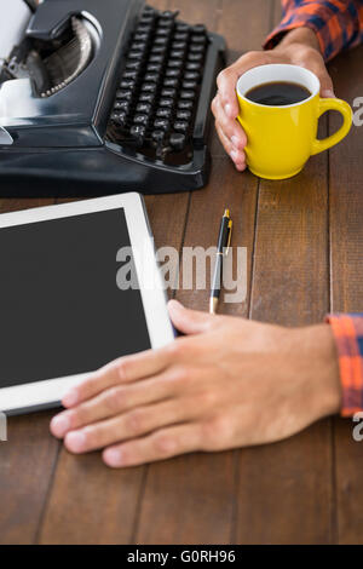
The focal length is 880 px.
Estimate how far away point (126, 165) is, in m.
0.848
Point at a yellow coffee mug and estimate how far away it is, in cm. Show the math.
Position in the image: (286, 122)
Endpoints: (280, 178), (292, 65)
Span in the image = sqrt((292 - 280)^2 + (178 - 65)^2) = 114 px
Real span ≈ 10.7 cm
Distance = focal length * real span / span in the image = 880 * 10.7 / 114 = 82.6 cm
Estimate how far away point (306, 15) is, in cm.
97.7
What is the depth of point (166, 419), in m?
0.706
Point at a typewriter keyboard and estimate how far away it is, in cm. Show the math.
Position in the image: (160, 88)
Endpoints: (149, 157), (172, 12)
Span in the image = sqrt((172 - 149)^2 + (157 - 12)^2) = 147 px
Real span ≈ 15.2 cm
Distance = focal length * real span / span in the image = 880 * 15.2 / 147 = 91.0 cm
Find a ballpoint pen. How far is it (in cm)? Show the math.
Position in the image: (219, 259)
Endpoints: (212, 312), (228, 210)
Span in the image = sqrt((228 - 212)^2 + (312 - 210)^2) = 103 px
Real span ≈ 9.8 cm
Distance = focal length * real span / span in the image = 880 * 9.8 / 103 = 83.7 cm
